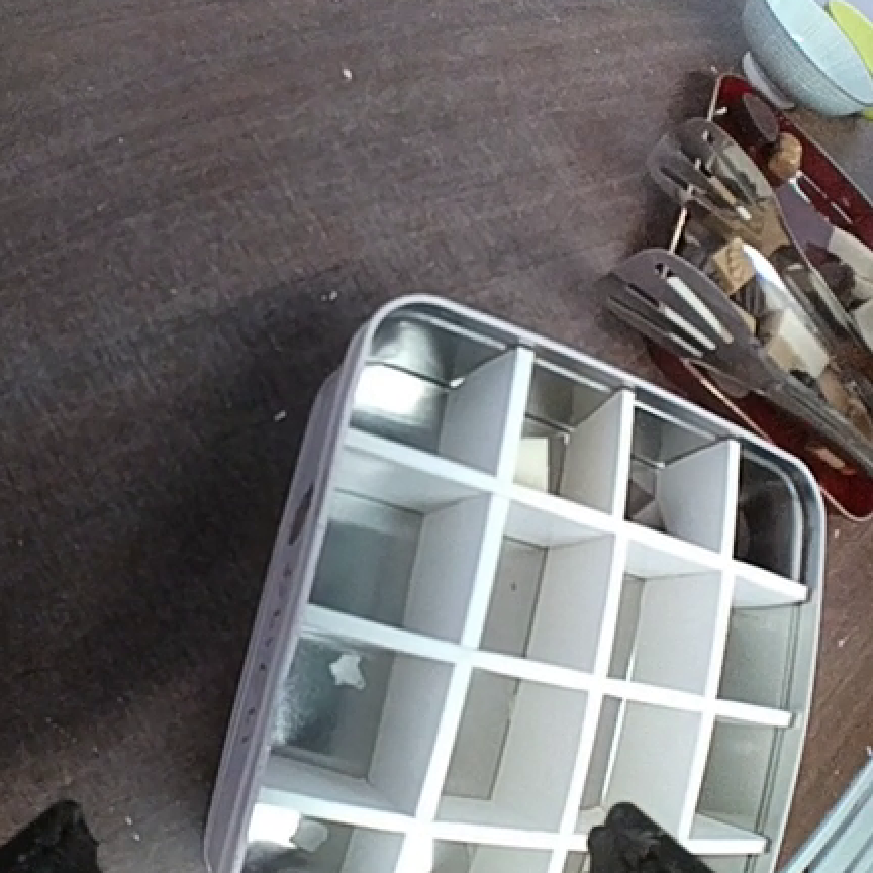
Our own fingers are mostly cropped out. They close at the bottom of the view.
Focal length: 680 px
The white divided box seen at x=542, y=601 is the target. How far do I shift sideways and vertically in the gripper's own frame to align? right 0.068 metres; down 0.038 metres
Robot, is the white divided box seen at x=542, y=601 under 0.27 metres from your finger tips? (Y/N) Y
